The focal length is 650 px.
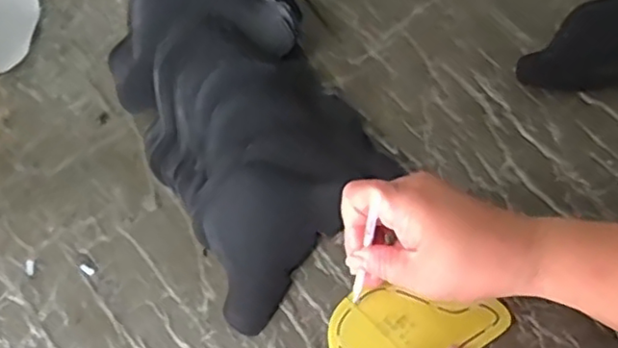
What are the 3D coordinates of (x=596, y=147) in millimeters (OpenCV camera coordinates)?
(216, -20, 471)

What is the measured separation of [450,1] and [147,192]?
29.0 cm

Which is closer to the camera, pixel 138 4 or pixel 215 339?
pixel 215 339

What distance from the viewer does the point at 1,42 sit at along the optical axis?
1.920 ft

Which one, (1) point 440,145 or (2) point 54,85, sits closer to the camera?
(1) point 440,145

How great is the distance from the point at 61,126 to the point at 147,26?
110 millimetres

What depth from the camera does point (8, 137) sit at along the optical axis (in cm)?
55.4

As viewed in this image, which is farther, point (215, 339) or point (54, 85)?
point (54, 85)

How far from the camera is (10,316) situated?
1.599ft

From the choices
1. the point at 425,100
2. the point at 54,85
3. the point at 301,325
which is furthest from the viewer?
the point at 54,85

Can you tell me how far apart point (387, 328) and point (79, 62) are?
349 millimetres

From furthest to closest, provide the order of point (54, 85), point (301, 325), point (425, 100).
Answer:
1. point (54, 85)
2. point (425, 100)
3. point (301, 325)

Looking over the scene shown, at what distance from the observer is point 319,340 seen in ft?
1.456

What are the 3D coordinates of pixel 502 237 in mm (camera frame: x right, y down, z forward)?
(112, 37, 363)

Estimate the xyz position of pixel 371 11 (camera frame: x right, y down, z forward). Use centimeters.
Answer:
(5.4, -13.7, 55.7)

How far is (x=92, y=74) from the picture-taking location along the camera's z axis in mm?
575

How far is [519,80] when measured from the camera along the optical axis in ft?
1.637

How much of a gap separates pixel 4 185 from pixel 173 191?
0.138 meters

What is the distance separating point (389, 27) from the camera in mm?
547

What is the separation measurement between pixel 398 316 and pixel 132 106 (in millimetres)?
266

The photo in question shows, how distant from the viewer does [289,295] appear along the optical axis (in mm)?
463

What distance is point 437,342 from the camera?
427 mm

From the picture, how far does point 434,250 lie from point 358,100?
0.188m
